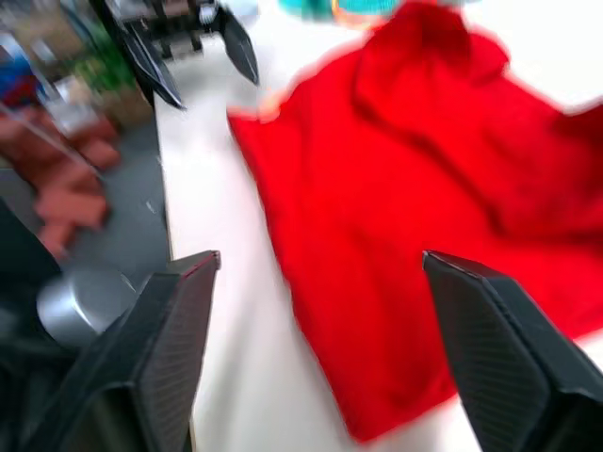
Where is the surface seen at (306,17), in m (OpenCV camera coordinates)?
(0.006, -0.241, 0.429)

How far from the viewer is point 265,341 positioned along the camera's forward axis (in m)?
0.181

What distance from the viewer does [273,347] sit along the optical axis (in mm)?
178

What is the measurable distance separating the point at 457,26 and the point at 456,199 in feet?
0.507

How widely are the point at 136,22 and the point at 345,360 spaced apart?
279 mm

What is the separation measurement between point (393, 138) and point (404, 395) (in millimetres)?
168

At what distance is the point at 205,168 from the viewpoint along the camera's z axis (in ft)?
0.937

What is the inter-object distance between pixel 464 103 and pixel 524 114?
0.039 metres

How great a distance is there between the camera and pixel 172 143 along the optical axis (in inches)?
12.53

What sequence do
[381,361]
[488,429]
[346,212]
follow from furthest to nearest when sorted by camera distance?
[346,212], [381,361], [488,429]

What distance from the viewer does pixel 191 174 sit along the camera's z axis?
0.936 feet

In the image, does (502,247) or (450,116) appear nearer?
(502,247)

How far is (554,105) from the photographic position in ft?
0.798

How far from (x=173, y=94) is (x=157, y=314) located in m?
0.241

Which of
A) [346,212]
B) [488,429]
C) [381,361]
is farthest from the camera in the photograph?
[346,212]

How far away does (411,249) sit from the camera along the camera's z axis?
193 millimetres

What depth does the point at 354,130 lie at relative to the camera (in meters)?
0.262

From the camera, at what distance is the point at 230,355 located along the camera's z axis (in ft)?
0.594

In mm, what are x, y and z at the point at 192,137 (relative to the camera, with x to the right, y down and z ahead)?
(-94, -74, 316)

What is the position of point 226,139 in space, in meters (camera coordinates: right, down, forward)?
(-0.061, -0.068, 0.301)

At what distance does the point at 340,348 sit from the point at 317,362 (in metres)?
0.013

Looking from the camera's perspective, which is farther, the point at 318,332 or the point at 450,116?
the point at 450,116

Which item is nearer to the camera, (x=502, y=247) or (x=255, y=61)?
(x=502, y=247)
